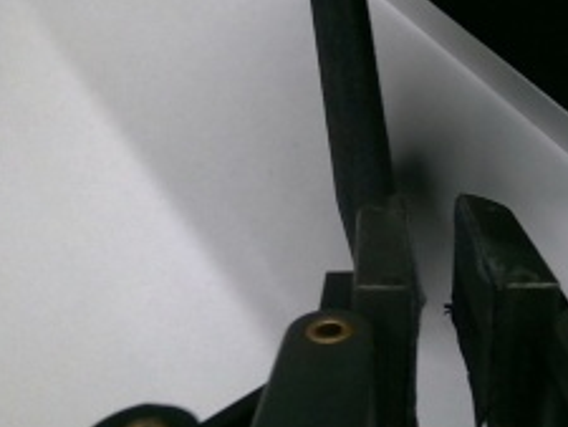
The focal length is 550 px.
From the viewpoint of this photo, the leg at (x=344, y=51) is four inches away.
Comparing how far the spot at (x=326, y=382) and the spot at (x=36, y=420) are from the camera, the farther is the spot at (x=36, y=420).
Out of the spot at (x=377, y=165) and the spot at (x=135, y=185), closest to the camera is the spot at (x=377, y=165).
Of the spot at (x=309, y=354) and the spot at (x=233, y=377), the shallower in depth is the spot at (x=309, y=354).
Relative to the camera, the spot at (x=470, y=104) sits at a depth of seven inches.
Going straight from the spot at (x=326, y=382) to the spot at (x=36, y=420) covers six inches.
